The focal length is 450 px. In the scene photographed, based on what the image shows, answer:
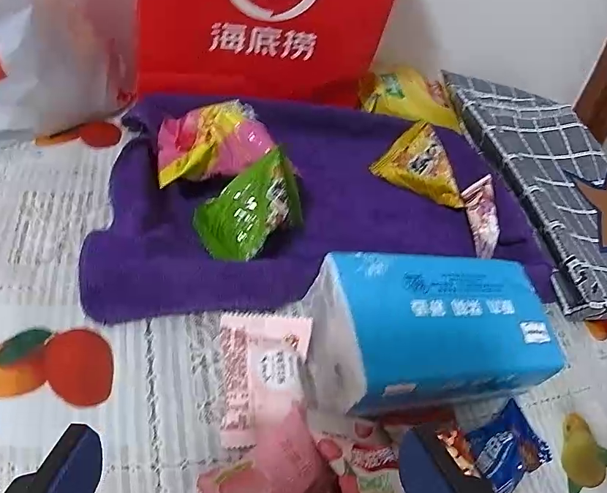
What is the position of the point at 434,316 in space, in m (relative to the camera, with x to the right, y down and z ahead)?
(0.073, 0.037, 0.240)

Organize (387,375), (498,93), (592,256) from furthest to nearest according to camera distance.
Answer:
(498,93), (592,256), (387,375)

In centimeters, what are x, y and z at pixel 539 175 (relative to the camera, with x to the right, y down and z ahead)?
(28.2, -9.3, 48.2)

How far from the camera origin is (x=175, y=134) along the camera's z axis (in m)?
0.35

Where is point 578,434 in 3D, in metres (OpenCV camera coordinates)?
(0.221, 0.135, 0.282)

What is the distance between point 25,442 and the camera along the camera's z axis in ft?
0.61

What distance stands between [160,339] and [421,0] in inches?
19.66

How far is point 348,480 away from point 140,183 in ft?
0.73

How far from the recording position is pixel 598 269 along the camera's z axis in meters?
0.39

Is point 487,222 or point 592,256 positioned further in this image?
point 592,256

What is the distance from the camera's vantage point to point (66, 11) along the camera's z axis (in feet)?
0.97

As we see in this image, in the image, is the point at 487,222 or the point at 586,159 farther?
the point at 586,159

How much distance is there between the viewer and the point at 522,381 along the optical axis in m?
0.26

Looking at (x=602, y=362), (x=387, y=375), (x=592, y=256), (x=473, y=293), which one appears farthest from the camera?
(x=592, y=256)

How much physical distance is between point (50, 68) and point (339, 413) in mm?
337

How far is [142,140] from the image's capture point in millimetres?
314

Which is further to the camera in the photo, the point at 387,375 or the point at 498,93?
the point at 498,93

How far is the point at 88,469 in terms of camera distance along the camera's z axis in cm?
8.8

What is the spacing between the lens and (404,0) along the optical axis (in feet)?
1.61

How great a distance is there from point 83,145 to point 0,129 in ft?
0.26

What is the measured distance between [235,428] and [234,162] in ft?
0.60

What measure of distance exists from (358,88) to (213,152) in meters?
0.20

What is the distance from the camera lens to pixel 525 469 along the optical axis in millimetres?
238
